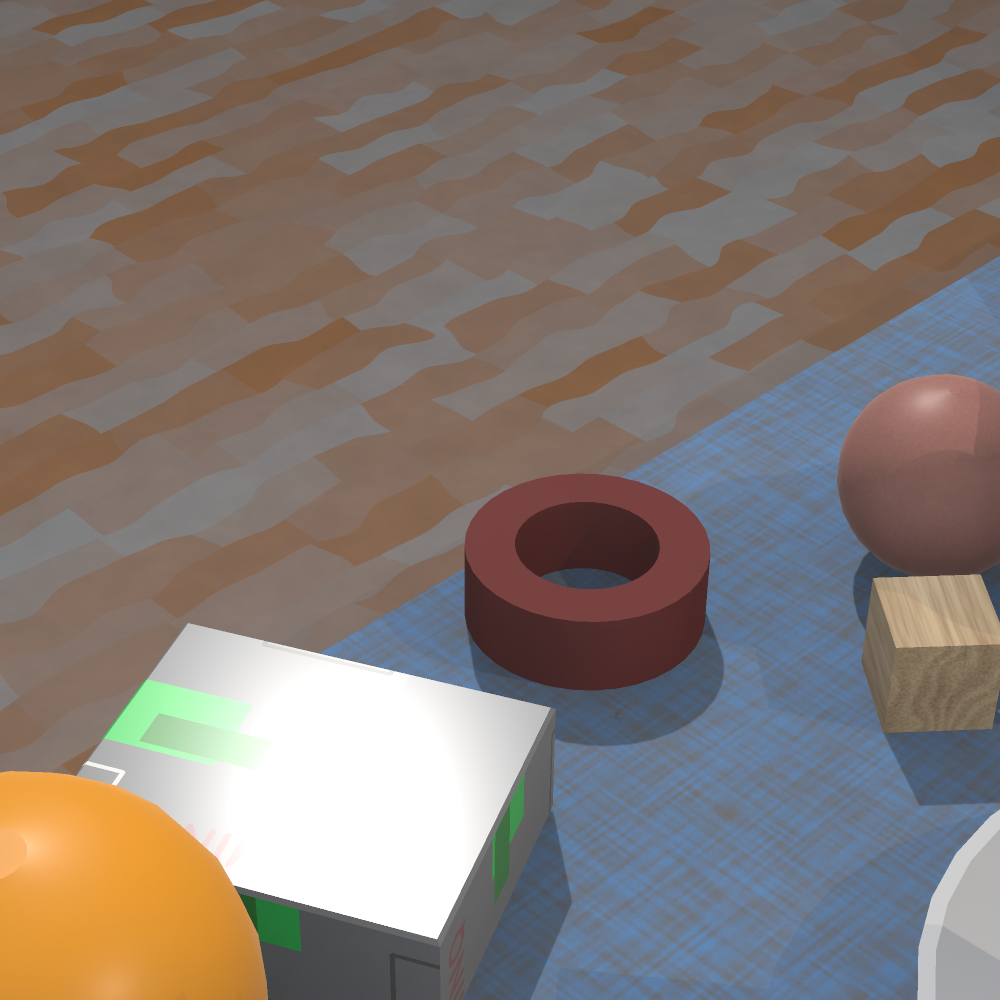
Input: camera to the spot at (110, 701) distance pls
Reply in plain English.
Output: The camera is 66 inches from the spot at (110, 701).
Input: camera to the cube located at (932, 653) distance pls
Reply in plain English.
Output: The camera is 17 inches from the cube located at (932, 653).
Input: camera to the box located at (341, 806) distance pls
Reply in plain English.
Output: The camera is 16 inches from the box located at (341, 806).
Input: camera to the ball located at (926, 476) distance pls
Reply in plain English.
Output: The camera is 19 inches from the ball located at (926, 476).
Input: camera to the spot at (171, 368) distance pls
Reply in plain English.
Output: The camera is 82 inches from the spot at (171, 368).
